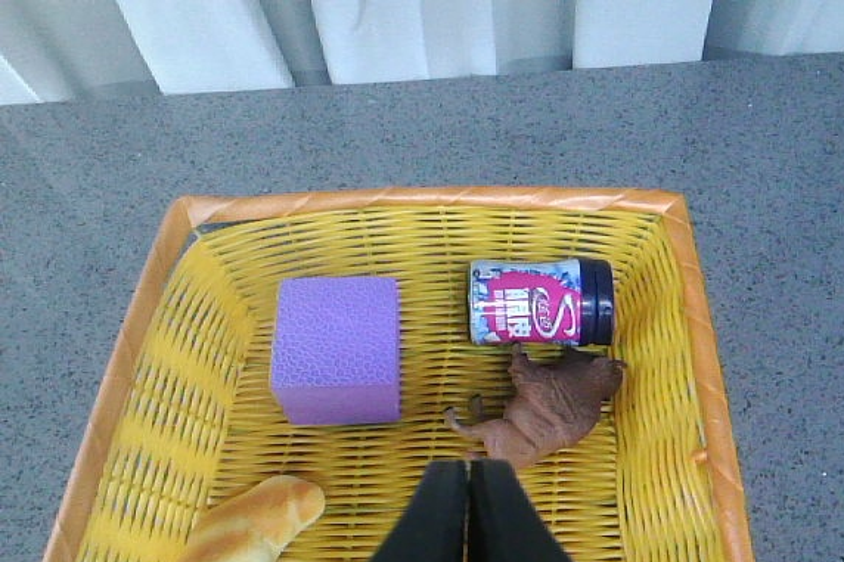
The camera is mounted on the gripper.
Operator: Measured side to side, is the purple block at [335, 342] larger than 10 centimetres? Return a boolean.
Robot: false
